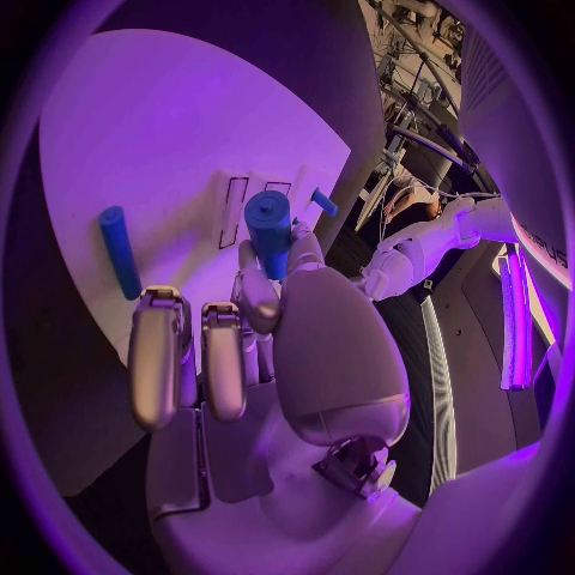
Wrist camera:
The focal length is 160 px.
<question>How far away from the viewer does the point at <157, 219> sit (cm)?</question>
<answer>Close to 8.3 cm.</answer>
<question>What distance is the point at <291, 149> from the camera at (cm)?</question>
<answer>It's about 14.4 cm away.</answer>
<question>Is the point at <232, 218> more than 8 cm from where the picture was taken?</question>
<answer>Yes.</answer>
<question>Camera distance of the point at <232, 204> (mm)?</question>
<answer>The camera is 117 mm from the point at <232, 204>.</answer>
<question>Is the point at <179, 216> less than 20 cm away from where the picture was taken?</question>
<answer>Yes.</answer>
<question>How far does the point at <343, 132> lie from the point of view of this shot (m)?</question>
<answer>About 0.198 m.</answer>
